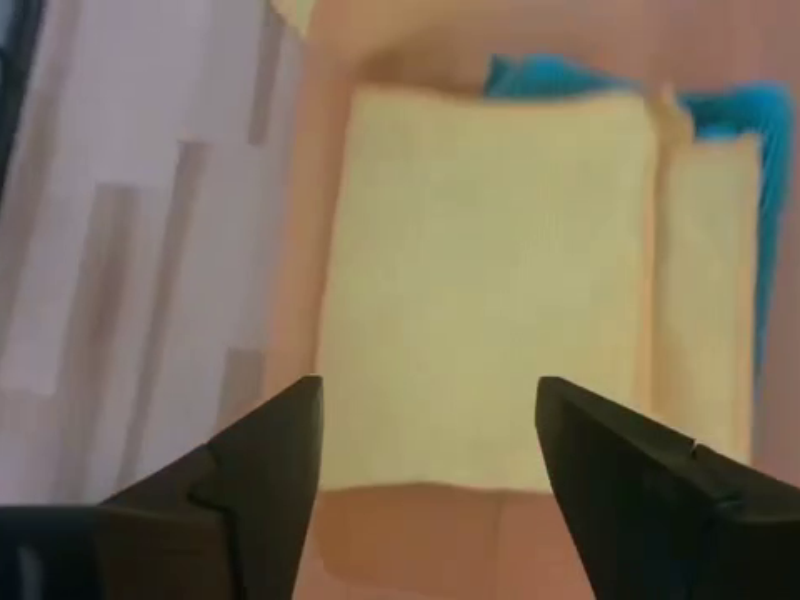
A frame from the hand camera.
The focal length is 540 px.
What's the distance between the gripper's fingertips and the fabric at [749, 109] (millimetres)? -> about 174 millimetres
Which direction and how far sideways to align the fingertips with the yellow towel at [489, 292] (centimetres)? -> 3.1 centimetres right
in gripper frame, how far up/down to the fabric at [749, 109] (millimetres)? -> 53 millimetres up
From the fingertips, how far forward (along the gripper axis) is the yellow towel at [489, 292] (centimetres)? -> about 9.8 centimetres
